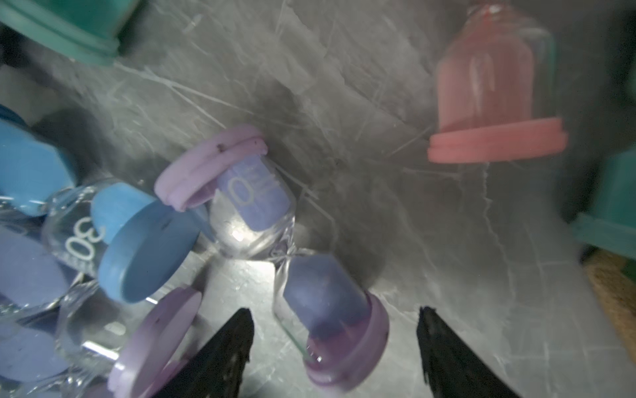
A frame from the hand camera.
Guess how far the spot at pixel (252, 215) is from the lens. No need to be exact. Spell it out. Eighty-eight millimetres
What's the camera's distance to the spot at pixel (215, 37)? No need to be exact. Spell it out. One hundred four millimetres
Can you tell how far the spot at pixel (114, 137) is from the camera? No need to be exact. Spell it out. One hundred thirteen millimetres
I want to know how far the spot at pixel (412, 170) is from the spot at pixel (482, 281). No need to be exact. Spell it out. Seventy-two millimetres
Where along the depth axis is the spot at pixel (165, 137), counting from the camera? No need to be exact. Spell it out. One hundred twelve millimetres
The spot at pixel (482, 281) closer than 60 millimetres to the lens? No
Can you measure the spot at pixel (114, 137) to the spot at pixel (81, 114)? No need to be exact. Spell it out. Eighteen millimetres
what is distance of the spot at pixel (81, 114) to the camera
No need to be exact. Spell it out. One hundred eleven millimetres
